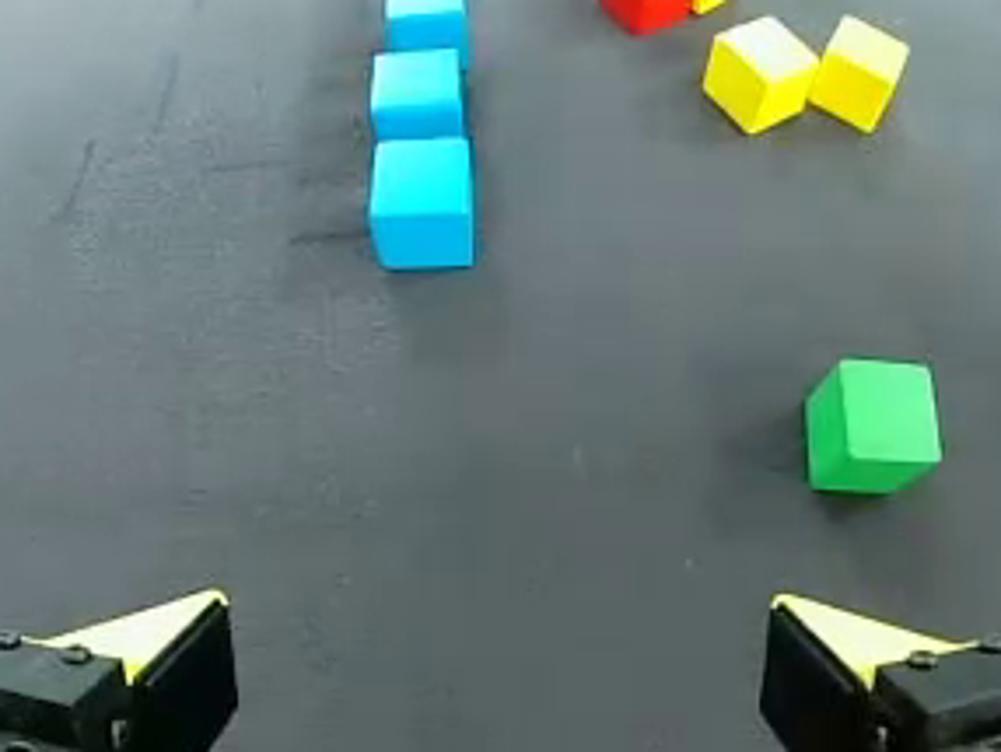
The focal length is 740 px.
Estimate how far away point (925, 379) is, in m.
0.188
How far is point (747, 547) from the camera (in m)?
0.198
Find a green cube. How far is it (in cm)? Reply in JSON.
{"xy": [869, 417], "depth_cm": 18.4}
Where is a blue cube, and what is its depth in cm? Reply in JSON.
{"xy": [418, 180], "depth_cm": 22.3}
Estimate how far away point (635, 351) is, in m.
0.227
